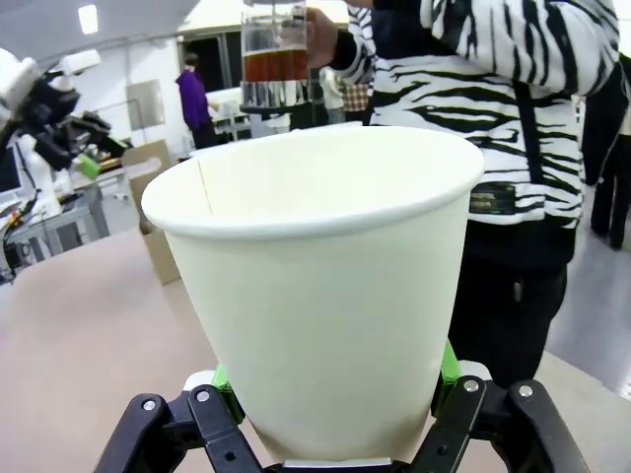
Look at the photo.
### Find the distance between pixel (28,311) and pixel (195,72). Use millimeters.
about 4211mm

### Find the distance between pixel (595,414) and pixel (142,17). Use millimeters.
about 6135mm

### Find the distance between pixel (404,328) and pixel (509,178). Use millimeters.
about 357mm

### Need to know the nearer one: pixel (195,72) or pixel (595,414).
pixel (595,414)

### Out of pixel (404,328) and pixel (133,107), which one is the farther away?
pixel (133,107)

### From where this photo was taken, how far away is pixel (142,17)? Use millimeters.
about 3968mm

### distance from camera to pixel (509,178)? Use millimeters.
about 355mm

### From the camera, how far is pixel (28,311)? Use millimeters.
about 514mm

